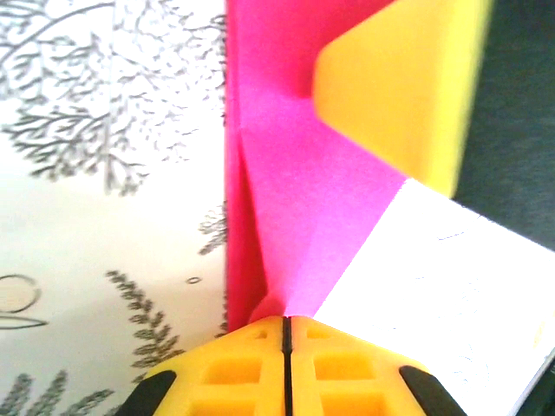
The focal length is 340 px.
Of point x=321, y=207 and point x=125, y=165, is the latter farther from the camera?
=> no
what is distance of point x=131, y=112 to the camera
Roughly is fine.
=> approx. 6 cm
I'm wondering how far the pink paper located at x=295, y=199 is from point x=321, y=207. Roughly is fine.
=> approx. 1 cm
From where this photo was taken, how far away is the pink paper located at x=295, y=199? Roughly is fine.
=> approx. 9 cm
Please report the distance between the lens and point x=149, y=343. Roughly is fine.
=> approx. 8 cm
